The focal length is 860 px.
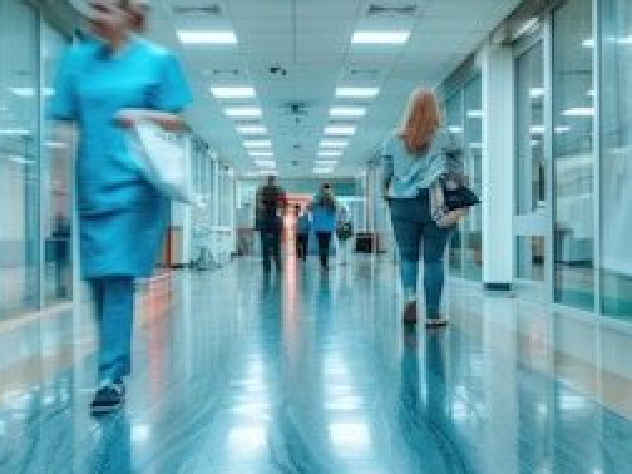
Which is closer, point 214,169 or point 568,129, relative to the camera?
point 568,129

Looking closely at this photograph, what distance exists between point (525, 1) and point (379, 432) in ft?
22.3

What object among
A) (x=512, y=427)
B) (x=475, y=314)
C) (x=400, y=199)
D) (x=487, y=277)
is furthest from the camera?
(x=487, y=277)

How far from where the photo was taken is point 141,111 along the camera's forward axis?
2.73 meters

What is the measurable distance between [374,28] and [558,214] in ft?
9.42

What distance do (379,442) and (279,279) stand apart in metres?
9.51

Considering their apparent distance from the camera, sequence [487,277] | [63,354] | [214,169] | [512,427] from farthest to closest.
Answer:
[214,169] → [487,277] → [63,354] → [512,427]

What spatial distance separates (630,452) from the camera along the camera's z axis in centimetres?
238

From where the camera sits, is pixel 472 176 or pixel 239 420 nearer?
pixel 239 420

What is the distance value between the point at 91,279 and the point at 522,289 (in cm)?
791

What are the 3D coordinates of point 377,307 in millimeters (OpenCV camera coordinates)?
(492, 557, 7024)

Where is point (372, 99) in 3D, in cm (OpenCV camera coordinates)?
(95, -235, 1456)

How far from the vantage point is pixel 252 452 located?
2.37 metres

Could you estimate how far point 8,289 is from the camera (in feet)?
22.8

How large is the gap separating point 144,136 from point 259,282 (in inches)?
346

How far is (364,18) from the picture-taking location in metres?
8.90

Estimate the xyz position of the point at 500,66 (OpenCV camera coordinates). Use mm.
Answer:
(2223, -2067, 10361)

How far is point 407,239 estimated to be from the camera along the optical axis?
5.54m

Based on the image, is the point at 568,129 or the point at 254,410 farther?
the point at 568,129

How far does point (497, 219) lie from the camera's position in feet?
35.8

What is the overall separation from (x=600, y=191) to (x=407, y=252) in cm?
202

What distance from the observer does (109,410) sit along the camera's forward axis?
2899 millimetres

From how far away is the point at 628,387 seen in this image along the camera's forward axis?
3.46 metres
